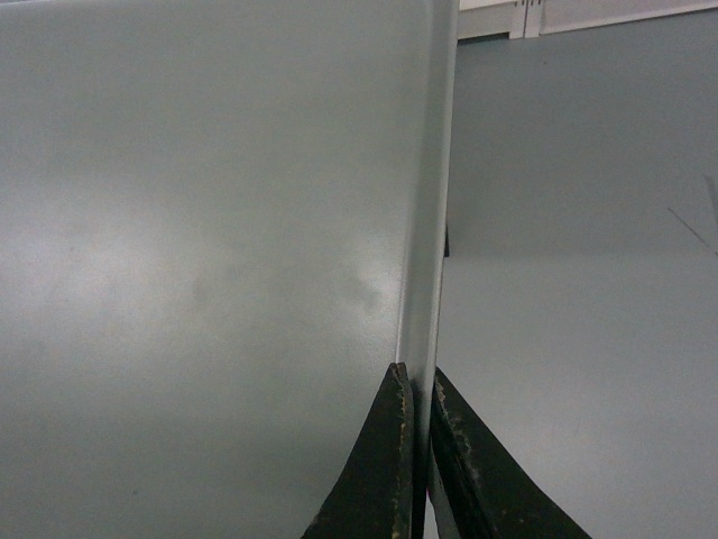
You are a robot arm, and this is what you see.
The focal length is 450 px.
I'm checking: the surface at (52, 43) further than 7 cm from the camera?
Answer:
yep
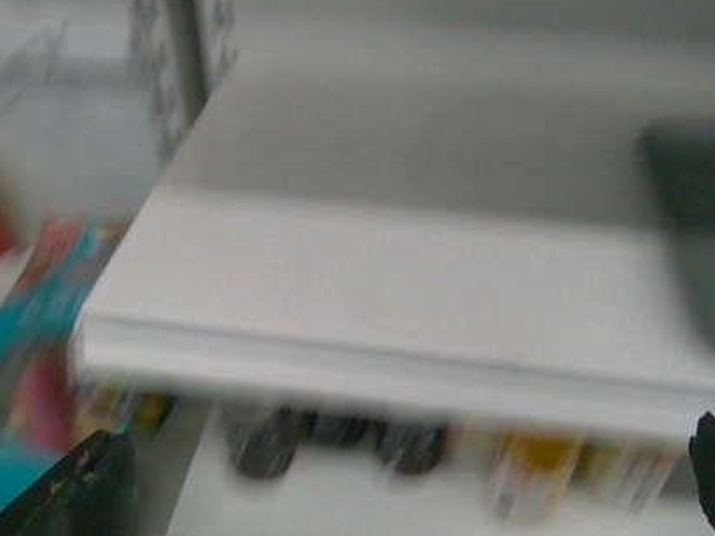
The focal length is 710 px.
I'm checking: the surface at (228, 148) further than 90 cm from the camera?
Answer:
nope
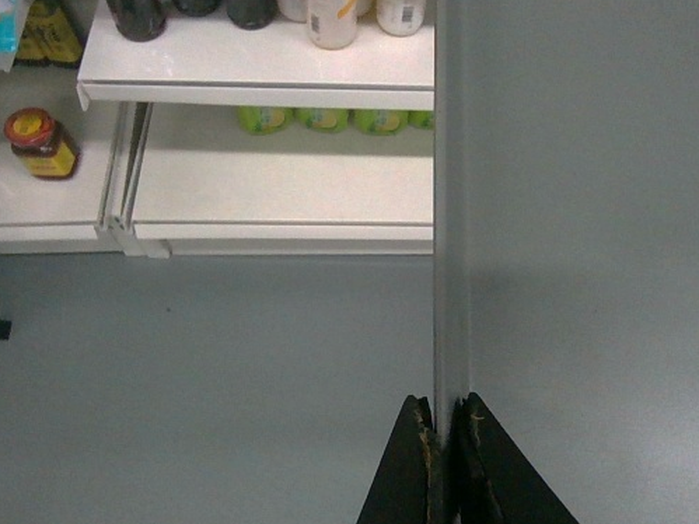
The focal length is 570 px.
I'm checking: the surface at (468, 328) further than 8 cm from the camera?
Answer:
yep
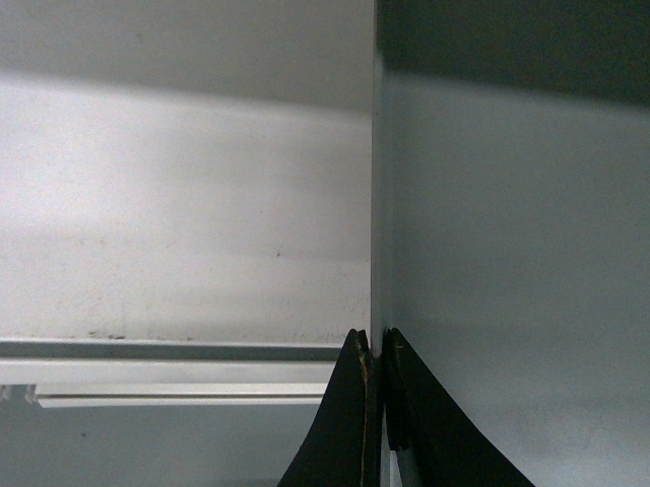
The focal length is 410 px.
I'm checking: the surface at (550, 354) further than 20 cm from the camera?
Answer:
nope
